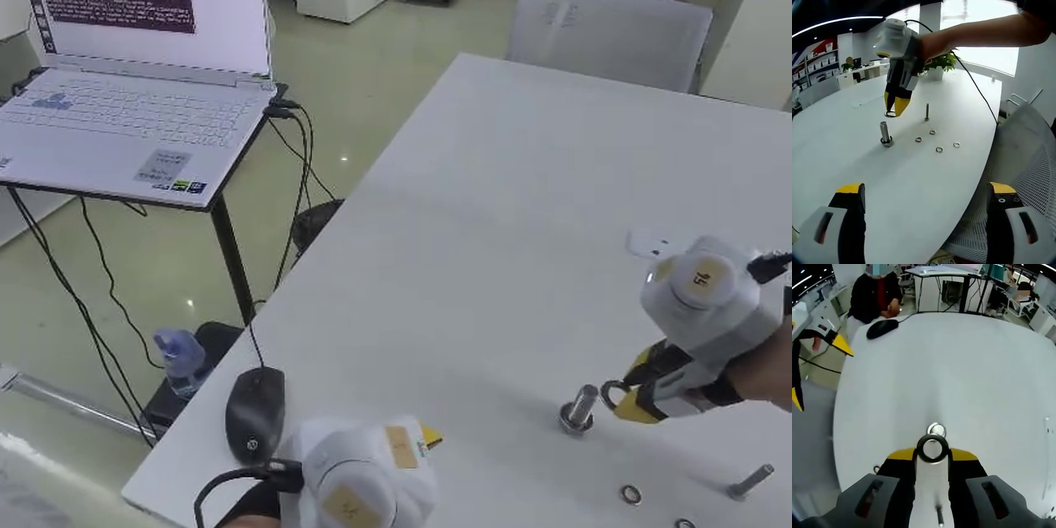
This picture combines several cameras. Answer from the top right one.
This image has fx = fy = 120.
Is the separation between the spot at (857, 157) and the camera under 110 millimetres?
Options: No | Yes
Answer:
No
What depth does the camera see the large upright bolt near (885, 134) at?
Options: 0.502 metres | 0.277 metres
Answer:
0.277 metres
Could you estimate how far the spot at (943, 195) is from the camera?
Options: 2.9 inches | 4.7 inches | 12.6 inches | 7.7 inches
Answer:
7.7 inches
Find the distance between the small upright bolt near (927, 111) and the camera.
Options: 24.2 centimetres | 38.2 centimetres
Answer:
38.2 centimetres
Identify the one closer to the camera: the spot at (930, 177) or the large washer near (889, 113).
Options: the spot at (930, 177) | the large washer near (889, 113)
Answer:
the spot at (930, 177)
